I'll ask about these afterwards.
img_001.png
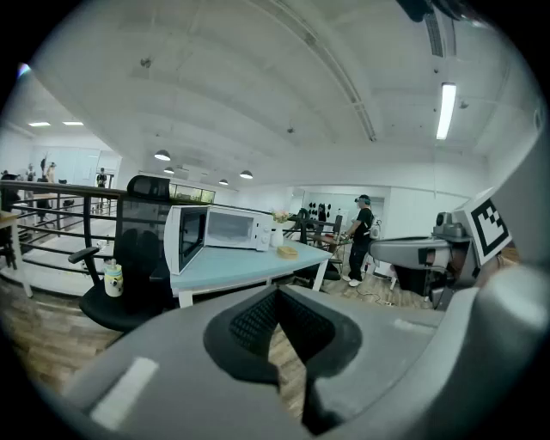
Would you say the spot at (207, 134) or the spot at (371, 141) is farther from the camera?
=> spot at (207, 134)
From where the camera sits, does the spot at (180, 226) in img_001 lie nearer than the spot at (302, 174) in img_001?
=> Yes.
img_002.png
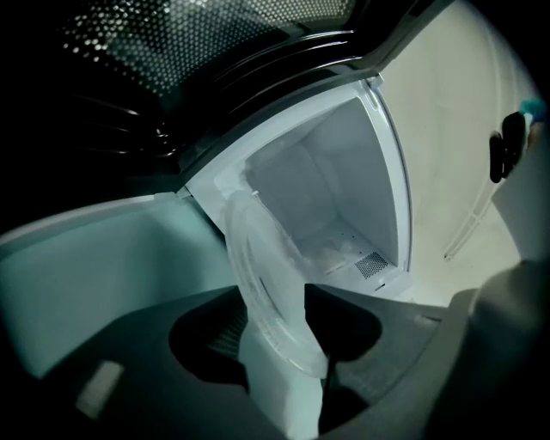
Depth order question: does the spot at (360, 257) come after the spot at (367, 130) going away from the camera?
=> Yes.
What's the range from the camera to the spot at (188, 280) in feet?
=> 0.3
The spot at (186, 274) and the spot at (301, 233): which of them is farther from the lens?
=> spot at (301, 233)
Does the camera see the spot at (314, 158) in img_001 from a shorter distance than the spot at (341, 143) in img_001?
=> No.
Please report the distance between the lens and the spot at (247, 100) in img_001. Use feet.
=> 7.5
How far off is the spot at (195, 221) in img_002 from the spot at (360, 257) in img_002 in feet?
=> 1.0
